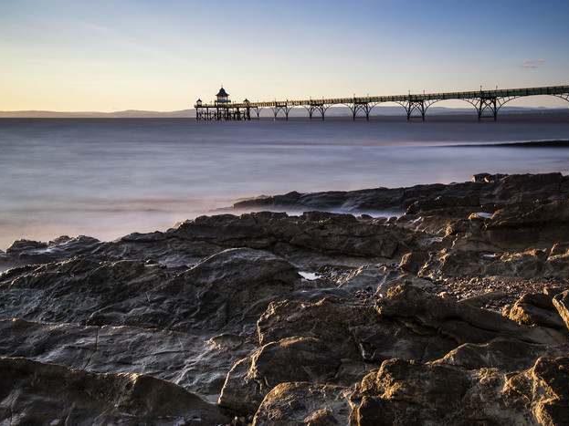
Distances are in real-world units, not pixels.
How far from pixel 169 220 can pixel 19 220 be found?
3336 mm

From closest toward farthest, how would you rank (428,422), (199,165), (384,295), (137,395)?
(428,422) → (137,395) → (384,295) → (199,165)

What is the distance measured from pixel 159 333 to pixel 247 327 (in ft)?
2.29

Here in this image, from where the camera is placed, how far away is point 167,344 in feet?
10.6

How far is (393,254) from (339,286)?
1.51 m

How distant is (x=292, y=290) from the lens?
13.7 ft

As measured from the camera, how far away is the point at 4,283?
180 inches

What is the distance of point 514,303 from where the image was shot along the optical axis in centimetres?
351

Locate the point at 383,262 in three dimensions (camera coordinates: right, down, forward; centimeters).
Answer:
(116, 58, 557)

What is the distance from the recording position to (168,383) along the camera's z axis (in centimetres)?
253

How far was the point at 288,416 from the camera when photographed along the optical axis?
2.12 m

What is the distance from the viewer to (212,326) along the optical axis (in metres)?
3.78

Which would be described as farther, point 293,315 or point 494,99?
point 494,99

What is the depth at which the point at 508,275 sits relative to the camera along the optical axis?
4575 millimetres

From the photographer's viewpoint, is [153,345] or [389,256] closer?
[153,345]

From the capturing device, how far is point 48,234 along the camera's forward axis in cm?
901

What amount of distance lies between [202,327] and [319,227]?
276cm

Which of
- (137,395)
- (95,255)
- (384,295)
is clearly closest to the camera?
(137,395)

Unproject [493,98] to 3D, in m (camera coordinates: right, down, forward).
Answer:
(23.18, -12.65, 52.22)

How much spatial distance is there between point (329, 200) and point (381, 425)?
322 inches

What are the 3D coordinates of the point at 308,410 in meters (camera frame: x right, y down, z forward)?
(0.11, 0.90, 2.15)

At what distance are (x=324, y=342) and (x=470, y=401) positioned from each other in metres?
1.05

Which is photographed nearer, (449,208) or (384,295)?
(384,295)
